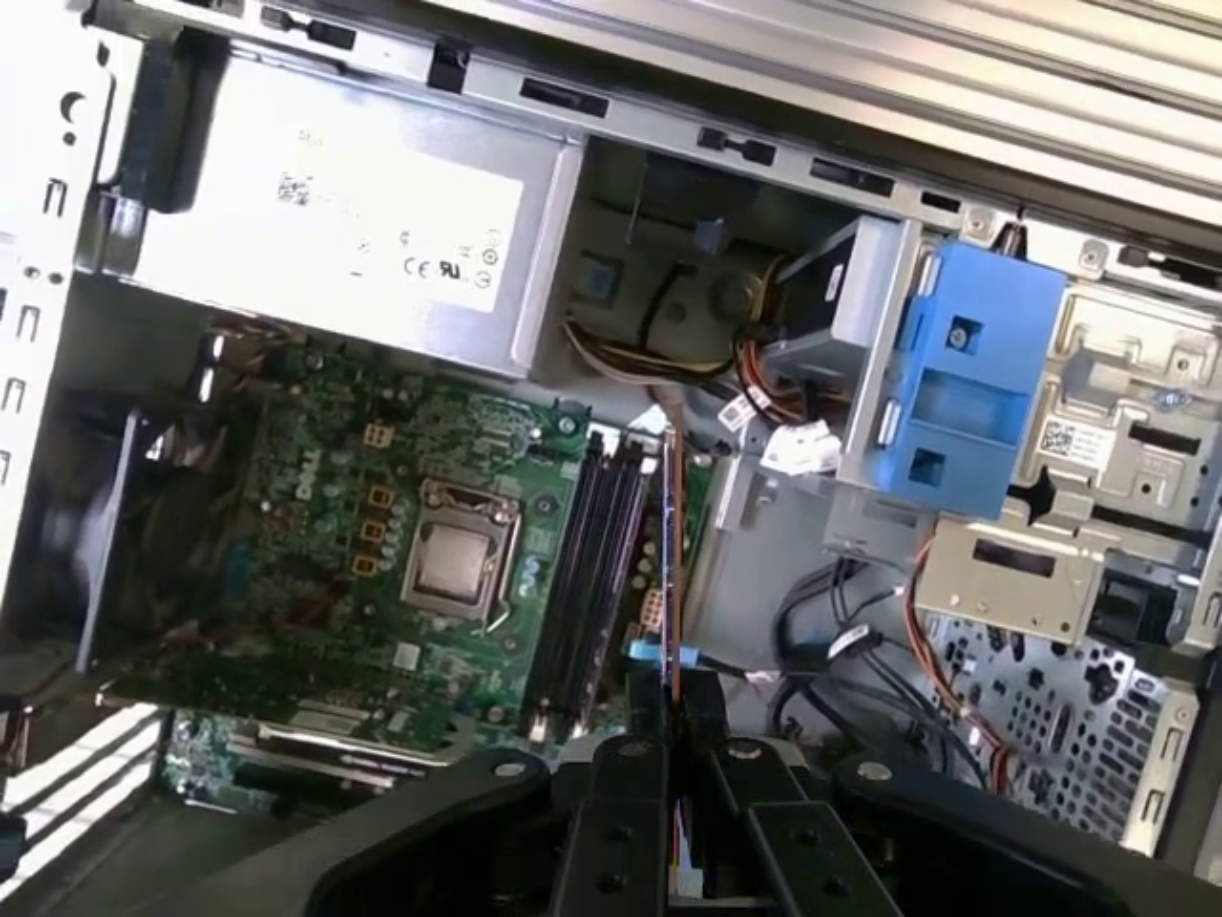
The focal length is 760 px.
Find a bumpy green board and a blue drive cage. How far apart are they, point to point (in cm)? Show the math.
Bumpy green board: pixel (312, 644), depth ~ 39.4 cm
Blue drive cage: pixel (974, 335), depth ~ 24.0 cm
Offset in the image plane ~ 30.5 cm
Depth offset = 39.4 - 24.0 = 15.4 cm
Straight-line distance = sqrt(offset in the image plane**2 + depth offset**2) = sqrt(30.5**2 + 15.4**2) = 34.2 cm
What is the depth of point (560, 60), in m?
0.23
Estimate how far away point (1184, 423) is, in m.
0.25
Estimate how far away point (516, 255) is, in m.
0.24
